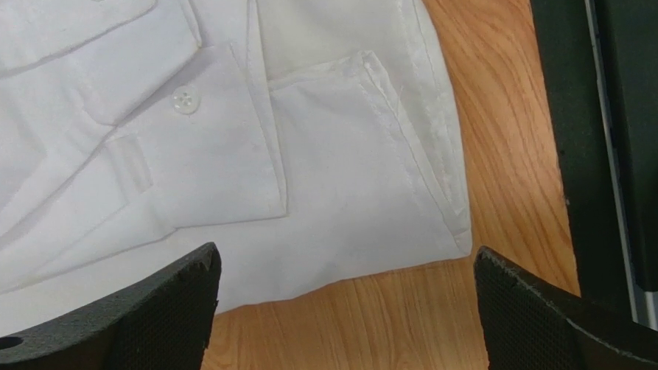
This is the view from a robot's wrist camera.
(1) Depth reading at the white shirt near 93,97 in cm? Leave out the unit.
Solution: 21.8
(2) Any idea how far the white shirt near 93,97 is from the point at 82,1 in cm? Leave out the unit.
Solution: 4.0
(3) How far is the point at 418,232 from me, looking through this camera in cm? Leave out the unit.
Solution: 20.6
(4) Can you see whether the point at 63,97 or the point at 613,37 is farther from the camera?
Solution: point at 63,97
